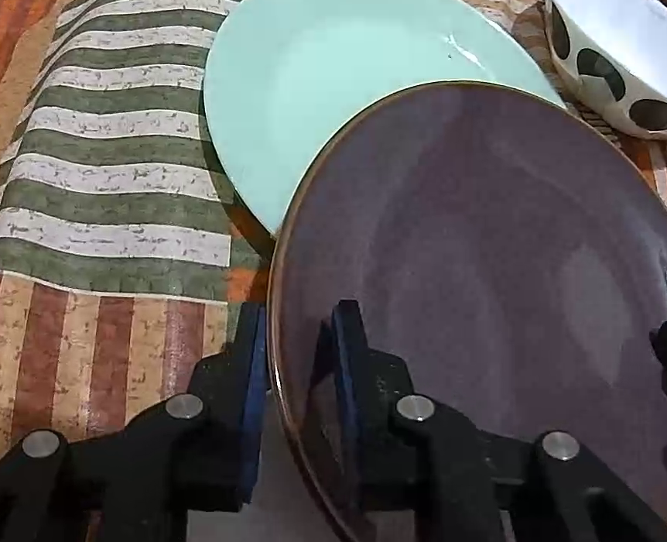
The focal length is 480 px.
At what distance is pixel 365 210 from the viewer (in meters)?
0.14

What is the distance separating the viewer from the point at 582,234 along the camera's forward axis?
0.553ft

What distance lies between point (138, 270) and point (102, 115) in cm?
6.8

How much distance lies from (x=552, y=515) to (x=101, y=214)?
156 millimetres

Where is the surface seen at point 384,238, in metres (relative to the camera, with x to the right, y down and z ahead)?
(0.015, -0.009, 0.142)

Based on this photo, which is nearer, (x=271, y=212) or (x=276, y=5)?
(x=271, y=212)

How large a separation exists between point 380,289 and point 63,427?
0.342 feet

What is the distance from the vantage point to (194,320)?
14.7 centimetres

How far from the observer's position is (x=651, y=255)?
16.9cm

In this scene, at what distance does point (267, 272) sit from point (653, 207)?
163 mm

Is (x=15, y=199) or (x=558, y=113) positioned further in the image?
(x=558, y=113)

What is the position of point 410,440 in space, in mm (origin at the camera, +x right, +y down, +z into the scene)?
(13, 29, 76)

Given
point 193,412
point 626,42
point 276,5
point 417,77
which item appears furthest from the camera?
point 626,42

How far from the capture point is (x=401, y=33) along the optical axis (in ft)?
0.72

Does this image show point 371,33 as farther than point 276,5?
Yes

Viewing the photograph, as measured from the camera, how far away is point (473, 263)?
0.15m

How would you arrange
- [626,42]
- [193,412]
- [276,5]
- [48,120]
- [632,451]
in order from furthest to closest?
[626,42], [276,5], [48,120], [632,451], [193,412]

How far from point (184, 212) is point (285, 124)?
5.3 cm

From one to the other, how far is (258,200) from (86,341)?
73 mm

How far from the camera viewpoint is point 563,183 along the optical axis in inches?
6.73

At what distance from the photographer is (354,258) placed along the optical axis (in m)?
0.14

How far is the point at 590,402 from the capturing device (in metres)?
0.14

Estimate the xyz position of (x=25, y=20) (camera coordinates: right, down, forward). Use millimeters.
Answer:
(-200, -155, 228)
